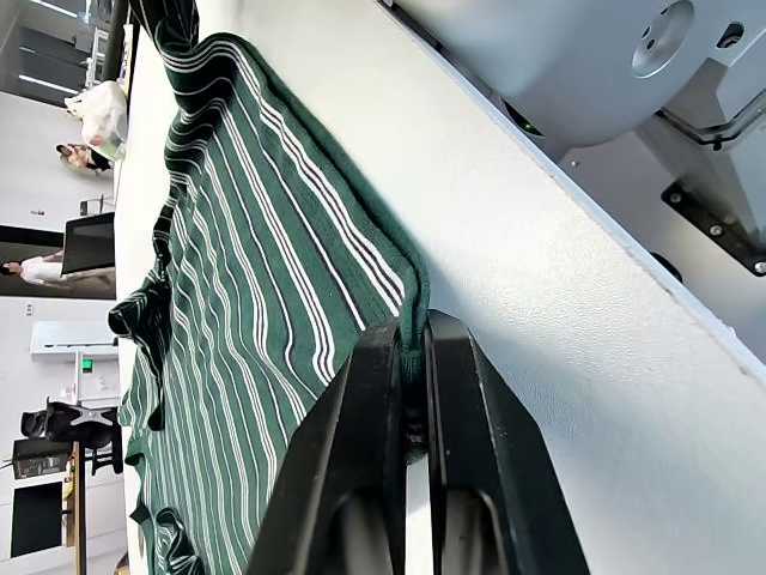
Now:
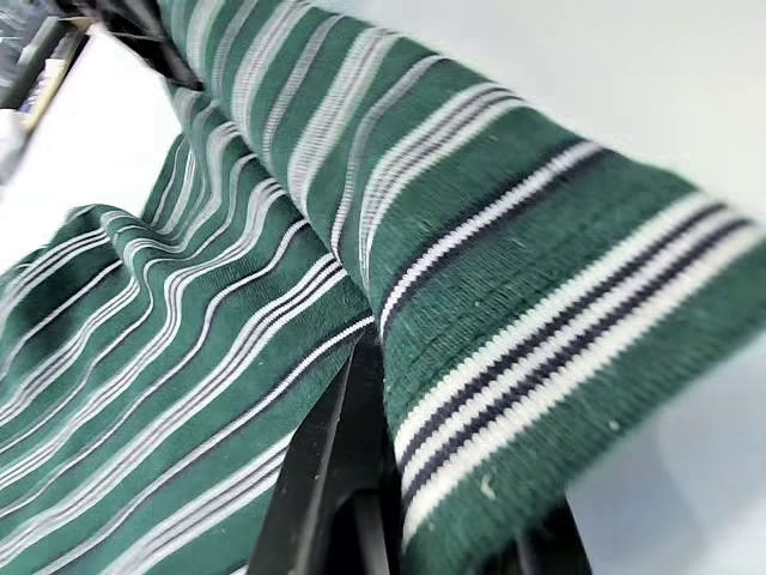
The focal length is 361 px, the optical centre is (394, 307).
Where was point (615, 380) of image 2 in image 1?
moved
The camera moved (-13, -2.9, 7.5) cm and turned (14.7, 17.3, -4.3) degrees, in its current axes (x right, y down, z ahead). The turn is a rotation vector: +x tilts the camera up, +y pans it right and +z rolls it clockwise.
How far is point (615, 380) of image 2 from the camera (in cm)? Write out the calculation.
In image 1: it moved, so can't triangulate
Estimated depth ~ 5.3 cm
